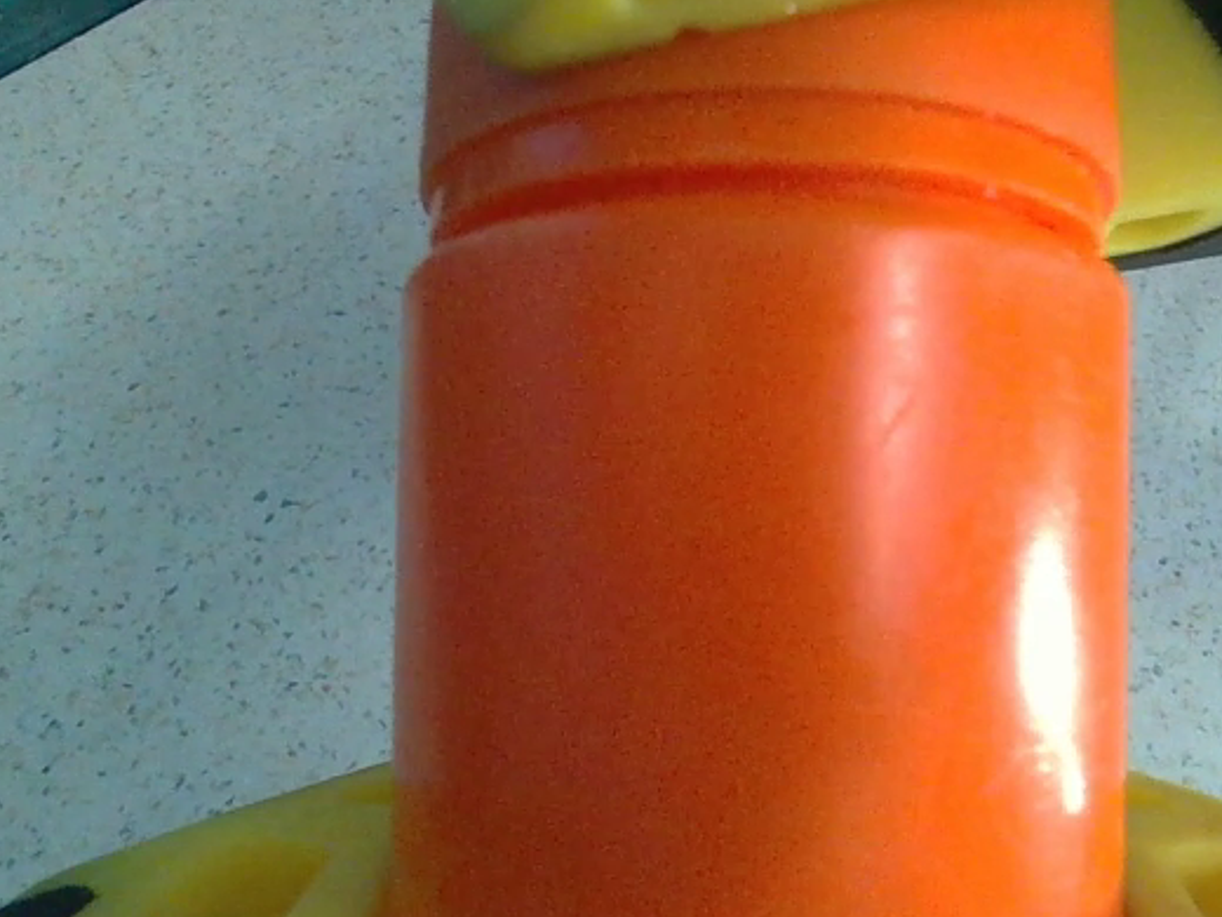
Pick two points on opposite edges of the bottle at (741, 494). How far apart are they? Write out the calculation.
Actual size ≈ 4.9 cm
Edge pixels: (400, 494), (1126, 494)
Size in the image = 1126 − 400 = 726 px
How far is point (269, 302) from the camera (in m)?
0.335
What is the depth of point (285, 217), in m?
0.359
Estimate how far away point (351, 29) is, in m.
0.426
